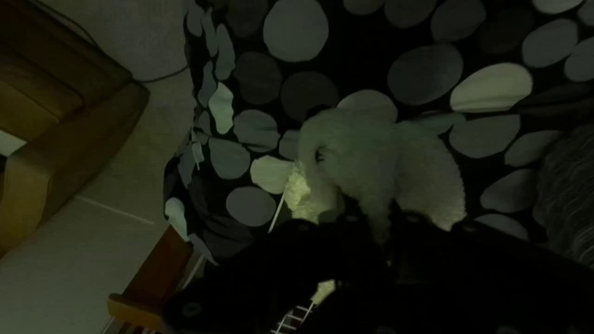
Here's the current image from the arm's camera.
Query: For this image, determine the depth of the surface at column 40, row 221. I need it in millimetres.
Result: 1169 mm
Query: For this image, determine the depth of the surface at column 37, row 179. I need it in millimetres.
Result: 1004 mm
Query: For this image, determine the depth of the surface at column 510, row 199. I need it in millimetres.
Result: 488 mm
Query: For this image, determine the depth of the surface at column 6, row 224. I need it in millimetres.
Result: 1218 mm
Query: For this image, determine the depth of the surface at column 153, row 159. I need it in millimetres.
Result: 1712 mm
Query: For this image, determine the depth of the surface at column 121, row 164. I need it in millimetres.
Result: 1768 mm
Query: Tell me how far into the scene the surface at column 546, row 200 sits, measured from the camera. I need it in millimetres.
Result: 404 mm
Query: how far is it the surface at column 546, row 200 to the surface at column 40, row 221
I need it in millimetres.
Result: 1416 mm
